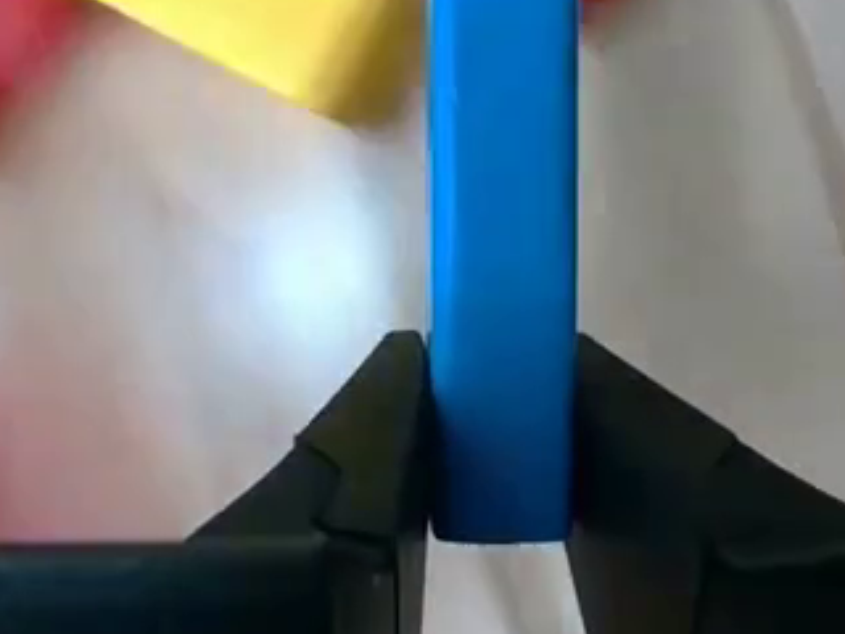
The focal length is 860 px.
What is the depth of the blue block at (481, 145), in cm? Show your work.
Real size ≈ 1.4 cm
Edges: (428, 145), (573, 147)
Size in pixels = √((573 - 428)² + (147 - 145)²) = 145 px
Distance from the camera = focal length · real size / size in pixels = 860 · 1.4 / 145 = 8.3 cm
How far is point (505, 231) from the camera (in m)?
0.081
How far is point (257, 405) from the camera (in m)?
0.172
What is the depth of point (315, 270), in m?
0.170
